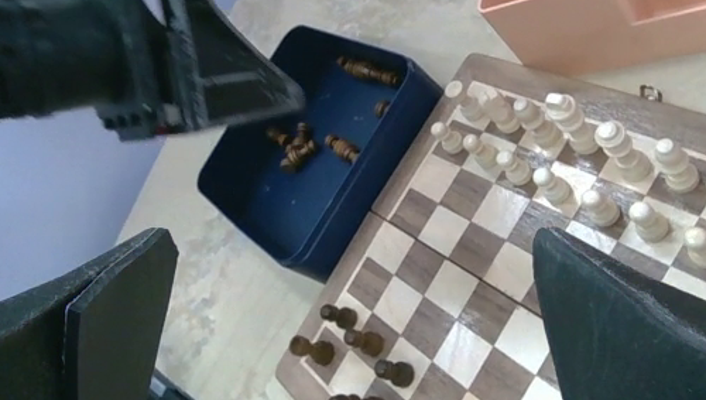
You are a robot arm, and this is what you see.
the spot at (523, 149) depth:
40.0 cm.
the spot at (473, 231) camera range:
40.0 cm.
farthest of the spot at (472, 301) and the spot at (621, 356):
The spot at (472, 301).
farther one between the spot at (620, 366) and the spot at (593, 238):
The spot at (593, 238).
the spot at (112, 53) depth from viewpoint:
28.8 cm.
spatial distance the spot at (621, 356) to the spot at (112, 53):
26.3 cm.
